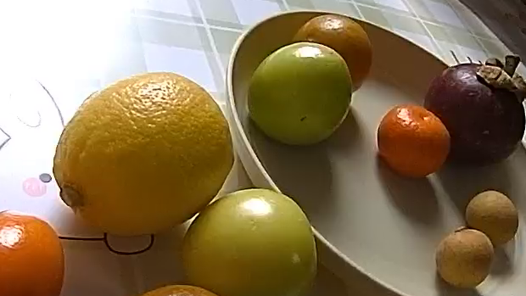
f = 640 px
Query: Picture this frame reflected across its horizontal center line. On which side of the tangerine near x=2, y=271, right or left, does the mangosteen land?
Result: Right.
Query: Suppose a depth sensor read the tangerine near x=2, y=271 as exactly as far away as the green apple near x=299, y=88, and the reading for the green apple was accurate. Was the reading for the tangerine near x=2, y=271 too low or too high?
Result: Too high.
Query: If a cover slid in from the right edge of the image, would the mangosteen be hidden after or before the tangerine near x=2, y=271?
Result: Before.
Query: Using the usual image convention with the origin at the top-left corner, which has a greater row index: the tangerine near x=2, y=271 or the mangosteen?
Result: The tangerine.
